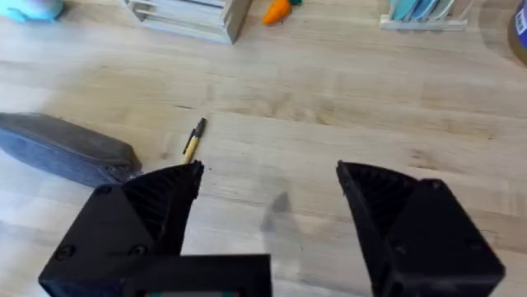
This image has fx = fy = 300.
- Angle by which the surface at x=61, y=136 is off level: 60°
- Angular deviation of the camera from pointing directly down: 17°
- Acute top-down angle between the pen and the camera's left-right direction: 69°
